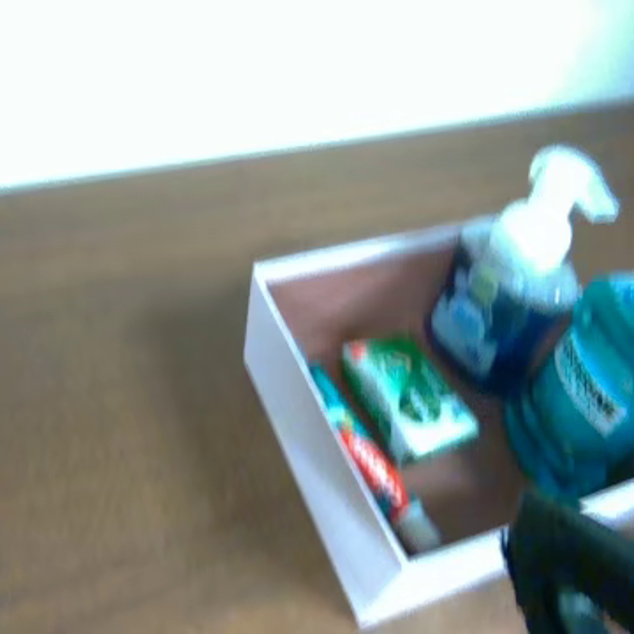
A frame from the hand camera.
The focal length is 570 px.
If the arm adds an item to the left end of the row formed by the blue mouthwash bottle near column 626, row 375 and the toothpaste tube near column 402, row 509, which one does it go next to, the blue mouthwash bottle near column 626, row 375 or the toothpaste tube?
the toothpaste tube
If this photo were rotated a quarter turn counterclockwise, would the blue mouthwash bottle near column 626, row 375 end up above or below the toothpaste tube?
above
